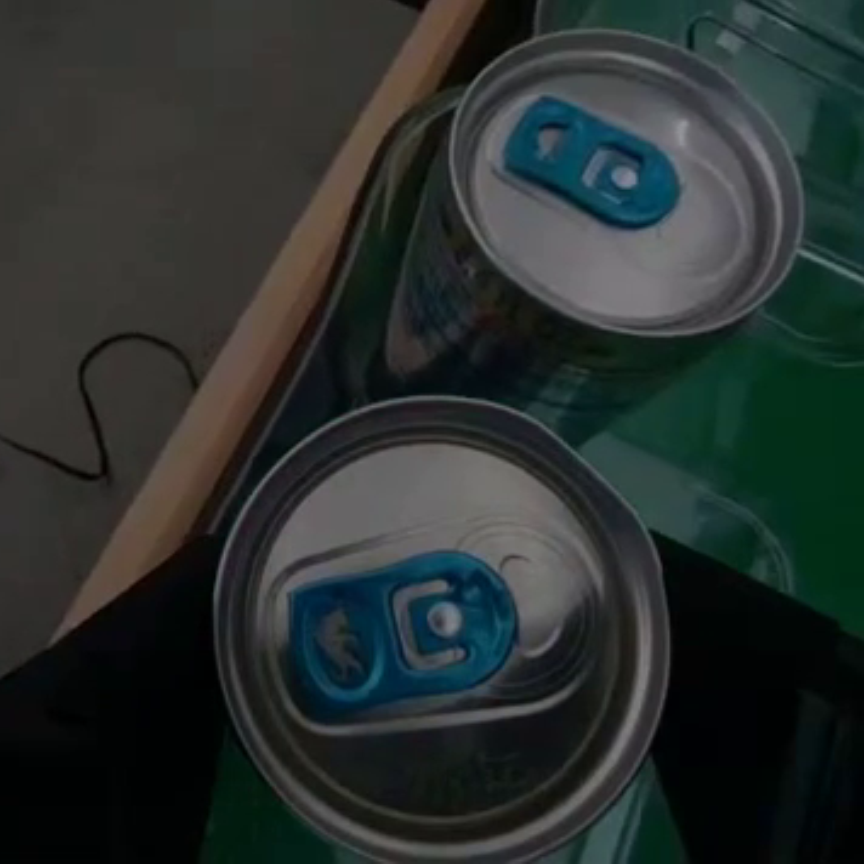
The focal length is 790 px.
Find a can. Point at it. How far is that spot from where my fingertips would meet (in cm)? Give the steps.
Where the fingertips would meet: pixel (408, 571), depth ≈ 11.0 cm
Can: pixel (440, 620), depth ≈ 8.4 cm
Forward = object depth - fingertip depth = 8.4 - 11.0 = -2.6 cm
Right of the fingertips ≈ 0.1 cm
Down from the fingertips ≈ 0.1 cm
Total distance = √(forward² + right² + down²) = √((-2.6)² + 0.1² + 0.1²) = 2.6 cm
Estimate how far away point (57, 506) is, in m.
1.084
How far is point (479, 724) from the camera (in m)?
0.082
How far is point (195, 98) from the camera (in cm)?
130.9
